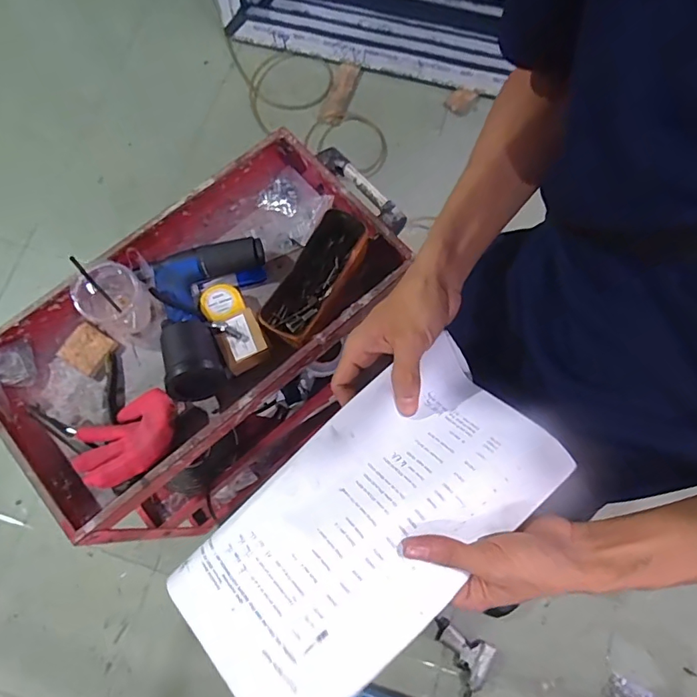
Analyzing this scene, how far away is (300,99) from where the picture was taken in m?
1.725

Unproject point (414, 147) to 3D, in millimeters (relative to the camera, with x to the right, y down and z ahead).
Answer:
(214, -648, 1628)

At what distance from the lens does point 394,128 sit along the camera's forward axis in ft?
5.364

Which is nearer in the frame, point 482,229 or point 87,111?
point 482,229

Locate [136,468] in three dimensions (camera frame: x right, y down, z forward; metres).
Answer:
(-0.308, 0.175, 0.675)

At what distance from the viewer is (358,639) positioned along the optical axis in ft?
1.078

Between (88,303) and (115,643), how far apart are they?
3.231 feet

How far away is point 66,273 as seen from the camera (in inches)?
62.43

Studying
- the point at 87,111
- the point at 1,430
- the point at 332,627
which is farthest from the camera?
the point at 87,111

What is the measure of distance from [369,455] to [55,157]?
5.677ft

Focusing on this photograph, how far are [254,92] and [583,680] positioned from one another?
2.016 m

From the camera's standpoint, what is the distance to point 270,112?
1.709m

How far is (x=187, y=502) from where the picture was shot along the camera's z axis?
94.8 cm

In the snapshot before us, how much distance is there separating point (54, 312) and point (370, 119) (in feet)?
4.057

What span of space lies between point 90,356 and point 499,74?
1480 millimetres

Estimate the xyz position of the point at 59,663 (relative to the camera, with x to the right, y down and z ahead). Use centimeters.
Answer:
(-74.8, 81.6, 115.8)

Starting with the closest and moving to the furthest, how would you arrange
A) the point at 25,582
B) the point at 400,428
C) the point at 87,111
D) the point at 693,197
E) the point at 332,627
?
1. the point at 693,197
2. the point at 332,627
3. the point at 400,428
4. the point at 25,582
5. the point at 87,111

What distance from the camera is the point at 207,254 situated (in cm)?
78.7

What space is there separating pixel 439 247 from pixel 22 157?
1.718 meters

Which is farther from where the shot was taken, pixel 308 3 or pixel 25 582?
pixel 308 3

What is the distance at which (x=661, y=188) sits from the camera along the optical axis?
254 millimetres

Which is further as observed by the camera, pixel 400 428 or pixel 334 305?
pixel 334 305

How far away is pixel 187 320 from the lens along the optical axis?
0.714 metres
